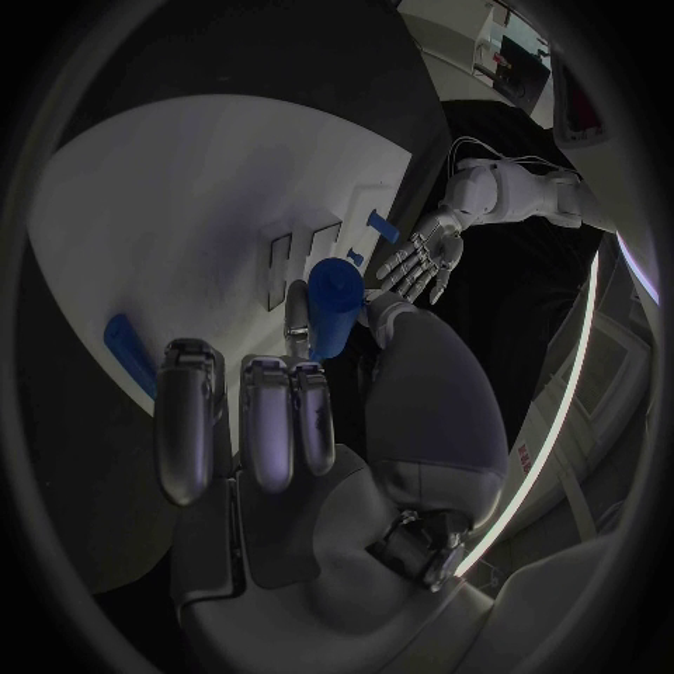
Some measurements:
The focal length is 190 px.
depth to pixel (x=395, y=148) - 18.5 centimetres
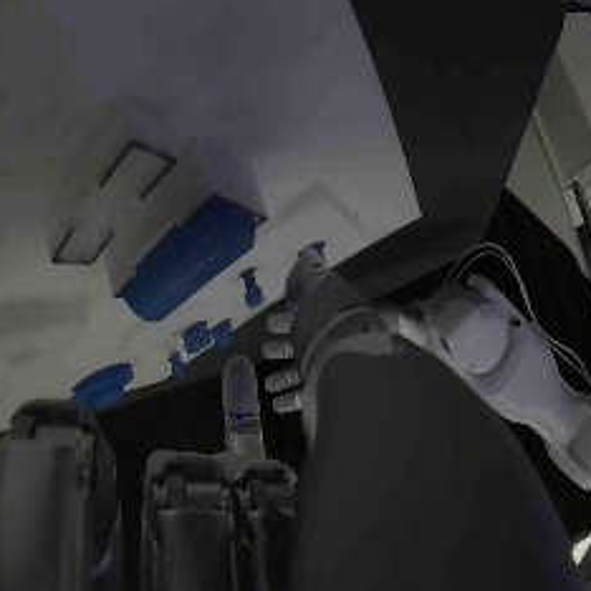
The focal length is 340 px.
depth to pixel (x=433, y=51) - 12.6 centimetres
